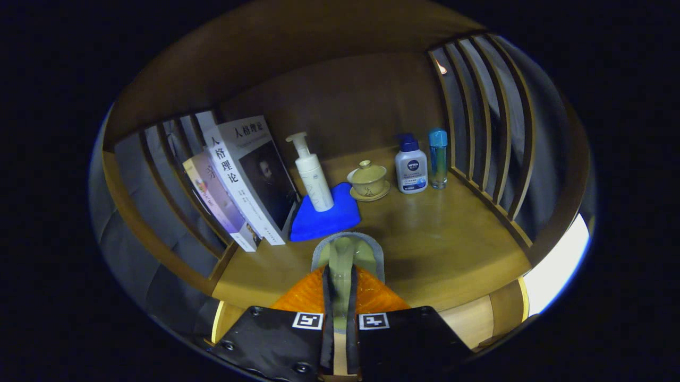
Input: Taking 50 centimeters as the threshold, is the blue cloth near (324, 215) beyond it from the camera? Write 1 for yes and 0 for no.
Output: 0
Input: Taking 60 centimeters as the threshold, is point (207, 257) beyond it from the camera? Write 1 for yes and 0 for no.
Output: 0
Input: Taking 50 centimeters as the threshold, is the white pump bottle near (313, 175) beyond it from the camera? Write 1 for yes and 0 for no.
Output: 0
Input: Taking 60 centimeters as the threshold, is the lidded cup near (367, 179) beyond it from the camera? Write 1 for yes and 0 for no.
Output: 0
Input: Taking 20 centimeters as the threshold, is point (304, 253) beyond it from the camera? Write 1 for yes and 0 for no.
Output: 1
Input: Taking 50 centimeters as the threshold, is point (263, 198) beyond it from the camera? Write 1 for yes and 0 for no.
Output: 0
